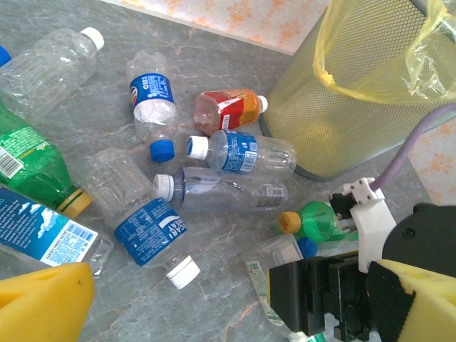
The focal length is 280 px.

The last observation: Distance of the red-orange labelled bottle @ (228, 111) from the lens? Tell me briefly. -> I'd estimate 402 millimetres.
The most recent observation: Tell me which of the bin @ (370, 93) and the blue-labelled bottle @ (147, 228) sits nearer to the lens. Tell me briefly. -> Looks like the blue-labelled bottle.
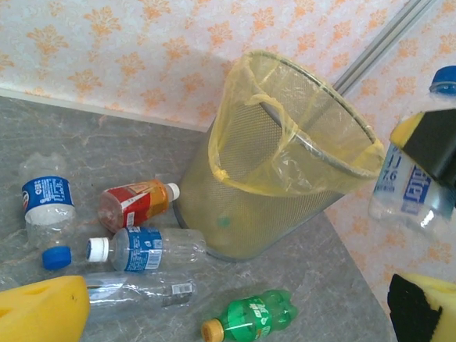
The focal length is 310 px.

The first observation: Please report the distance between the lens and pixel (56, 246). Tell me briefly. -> About 235 millimetres from the camera.
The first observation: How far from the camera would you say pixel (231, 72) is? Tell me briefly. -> 548 millimetres.
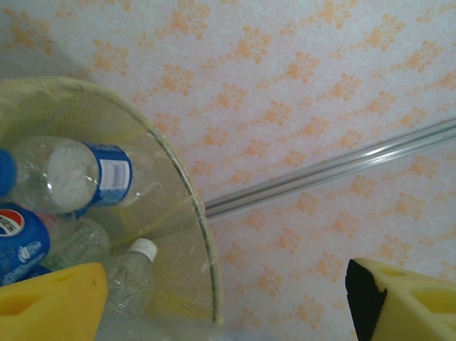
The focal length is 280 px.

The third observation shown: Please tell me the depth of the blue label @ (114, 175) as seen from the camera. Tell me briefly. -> Roughly 233 millimetres.
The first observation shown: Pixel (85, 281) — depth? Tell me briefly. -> Pixel (85, 281) sits about 92 millimetres away.
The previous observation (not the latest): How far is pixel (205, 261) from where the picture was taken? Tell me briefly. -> About 521 millimetres.
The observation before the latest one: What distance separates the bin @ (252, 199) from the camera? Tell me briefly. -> Approximately 427 millimetres.
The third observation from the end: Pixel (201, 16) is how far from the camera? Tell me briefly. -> Its depth is about 592 millimetres.
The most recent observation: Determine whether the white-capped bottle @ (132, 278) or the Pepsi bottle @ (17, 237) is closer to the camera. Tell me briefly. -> That's the Pepsi bottle.
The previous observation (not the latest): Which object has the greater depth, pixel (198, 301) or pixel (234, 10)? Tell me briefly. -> Pixel (234, 10) is the more distant one.
